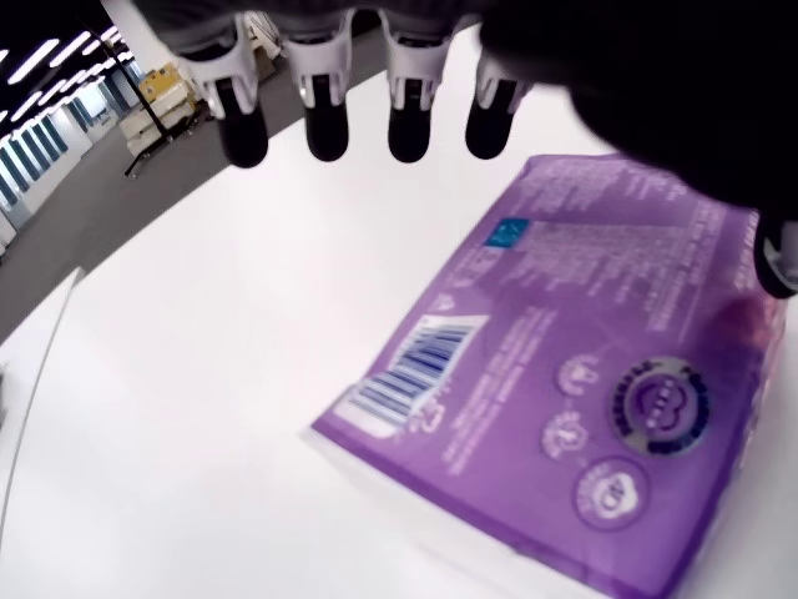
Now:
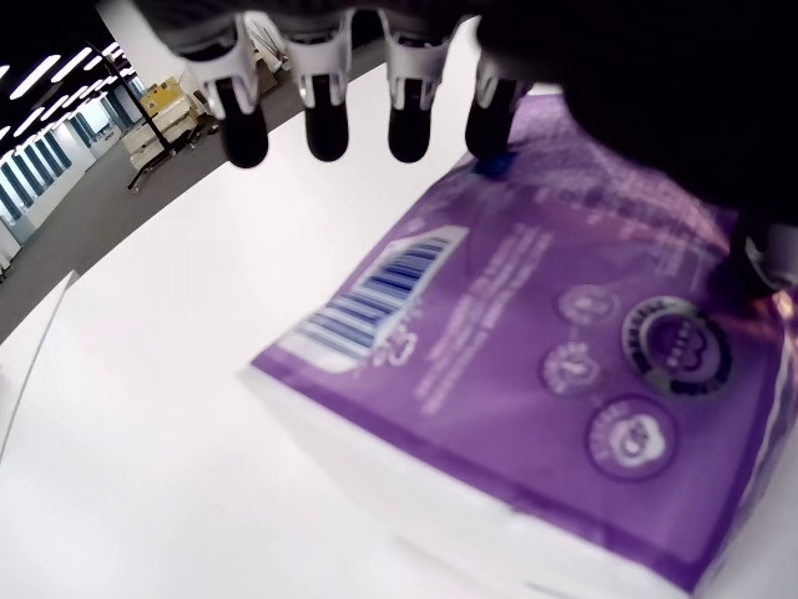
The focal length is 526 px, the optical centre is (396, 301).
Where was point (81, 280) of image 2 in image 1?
[86, 280]
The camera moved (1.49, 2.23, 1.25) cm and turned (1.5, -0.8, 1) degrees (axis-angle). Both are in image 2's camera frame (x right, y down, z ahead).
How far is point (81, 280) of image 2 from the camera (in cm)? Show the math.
In image 1: (86, 280)
Lens distortion: too large to triangulate
Depth by eye ≈ 59.0 cm
